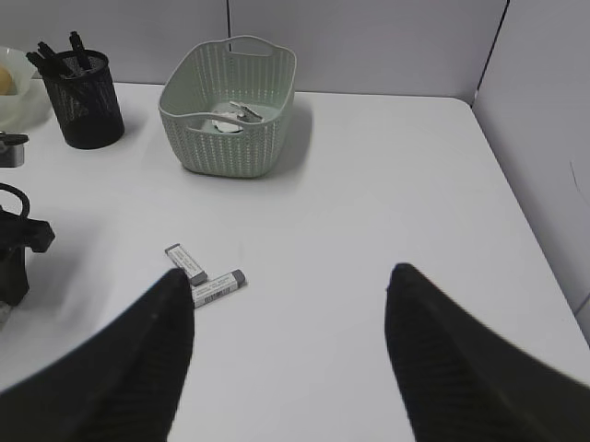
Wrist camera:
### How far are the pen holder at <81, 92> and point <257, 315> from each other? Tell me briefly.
They're about 0.347 meters apart.

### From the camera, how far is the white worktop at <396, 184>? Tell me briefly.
The camera is 0.567 meters from the white worktop at <396, 184>.

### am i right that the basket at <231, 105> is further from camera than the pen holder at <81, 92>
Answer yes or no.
Yes

